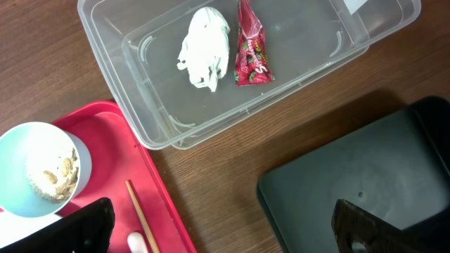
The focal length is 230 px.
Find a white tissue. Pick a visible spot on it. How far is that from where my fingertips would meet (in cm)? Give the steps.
Where the fingertips would meet: pixel (222, 209), depth ≈ 9.5 cm
White tissue: pixel (205, 48), depth ≈ 30.2 cm
Ahead = object depth − fingertip depth = 30.2 − 9.5 = 20.7 cm
Right of the fingertips ≈ -2.3 cm
Down from the fingertips ≈ -13.8 cm
Straight-line distance = √(ahead² + right² + down²) = √(20.7² + (-2.3)² + (-13.8)²) = 25.0 cm
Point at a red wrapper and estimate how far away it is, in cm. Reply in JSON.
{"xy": [252, 70], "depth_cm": 31.1}
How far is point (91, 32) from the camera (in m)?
0.234
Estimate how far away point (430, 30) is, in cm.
32.9
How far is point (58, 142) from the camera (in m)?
0.314
